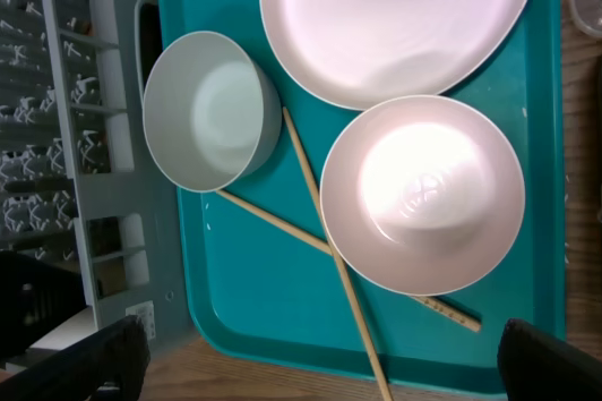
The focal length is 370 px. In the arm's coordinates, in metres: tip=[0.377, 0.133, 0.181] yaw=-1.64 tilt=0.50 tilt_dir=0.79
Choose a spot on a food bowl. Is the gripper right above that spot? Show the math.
Food bowl: pixel (423, 190)
Where the gripper would land: (421, 226)
Error right in the picture ≈ 0.001 m
Error up in the picture ≈ 0.025 m
Picture right, in the arm's axes = (cos(yaw), sin(yaw)) = (cos(-1.64), sin(-1.64)) = (-0.069, -0.998)
Picture up, in the arm's axes = (-sin(yaw), cos(yaw)) = (0.998, -0.069)
Move = error right · picture right + error up · picture up = 0.001 · (-0.069, -0.998) + 0.025 · (0.998, -0.069) = (0.025, -0.003) m
Target = tip + move = (0.377, 0.133) + (0.025, -0.003) = (0.402, 0.130) m
Length of the move = √(0.025² + (-0.003)²) = 0.025 m
Lined up (within 0.02 m)? 0.025 ≥ 0.02, so no
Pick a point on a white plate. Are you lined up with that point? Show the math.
White plate: pixel (368, 51)
Where the gripper would land: (421, 226)
Error right in the picture ≈ -0.041 m
Error up in the picture ≈ 0.124 m
Picture right, in the arm's axes = (cos(yaw), sin(yaw)) = (cos(-1.64), sin(-1.64)) = (-0.069, -0.998)
Picture up, in the arm's axes = (-sin(yaw), cos(yaw)) = (0.998, -0.069)
Move = error right · picture right + error up · picture up = -0.041 · (-0.069, -0.998) + 0.124 · (0.998, -0.069) = (0.127, 0.032) m
Target = tip + move = (0.377, 0.133) + (0.127, 0.032) = (0.504, 0.165) m
Length of the move = √(0.127² + 0.032²) = 0.131 m
Lined up (within 0.02 m)? 0.131 ≥ 0.02, so no
